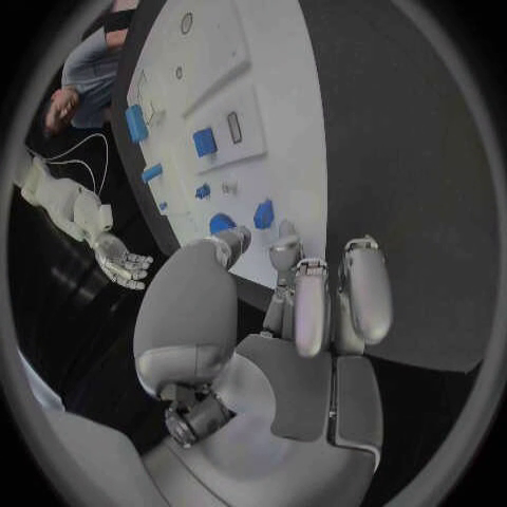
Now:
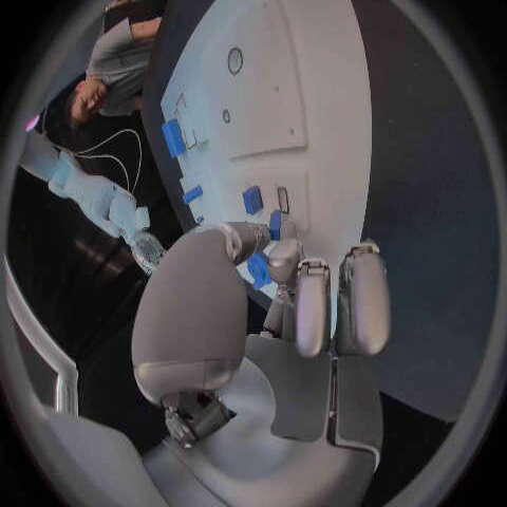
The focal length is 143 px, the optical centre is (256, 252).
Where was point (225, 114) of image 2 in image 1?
[178, 71]
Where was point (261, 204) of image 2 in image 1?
[214, 145]
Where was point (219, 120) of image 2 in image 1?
[173, 80]
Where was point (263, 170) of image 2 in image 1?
[213, 107]
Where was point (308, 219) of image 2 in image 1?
[262, 136]
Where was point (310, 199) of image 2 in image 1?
[260, 113]
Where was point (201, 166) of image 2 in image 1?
[160, 142]
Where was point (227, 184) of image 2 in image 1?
[183, 146]
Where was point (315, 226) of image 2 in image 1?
[271, 143]
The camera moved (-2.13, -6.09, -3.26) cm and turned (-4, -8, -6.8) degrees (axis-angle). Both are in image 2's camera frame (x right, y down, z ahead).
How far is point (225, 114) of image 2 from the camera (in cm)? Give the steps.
Same point in image 1: (178, 71)
Lens distortion: too large to triangulate
Depth ≈ 13.0 cm
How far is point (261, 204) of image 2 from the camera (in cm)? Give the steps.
Same point in image 1: (214, 145)
Lens distortion: too large to triangulate
Depth ≈ 16.3 cm
